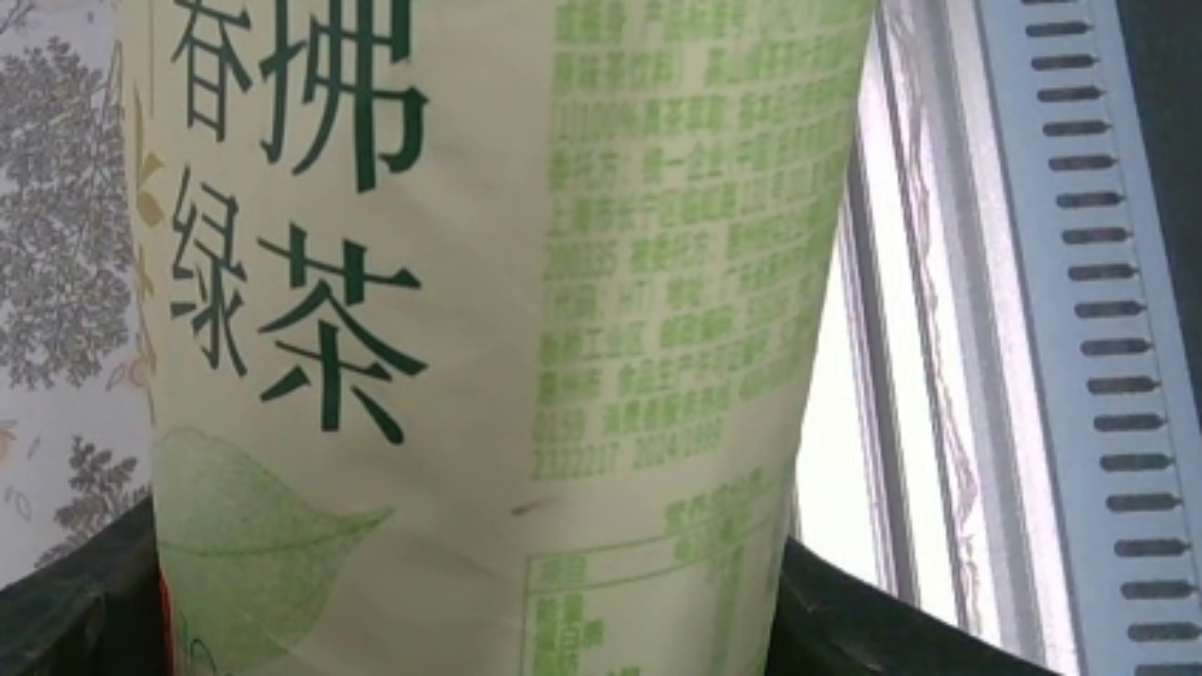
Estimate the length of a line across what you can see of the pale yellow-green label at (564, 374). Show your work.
True size ≈ 4.8 cm
Endpoints: (151, 360), (804, 383)
Size in the image = √((804 − 151)² + (383 − 360)²) = 653 px
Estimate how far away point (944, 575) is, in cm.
30.3
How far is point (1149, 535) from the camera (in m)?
0.298
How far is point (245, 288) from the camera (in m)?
0.072
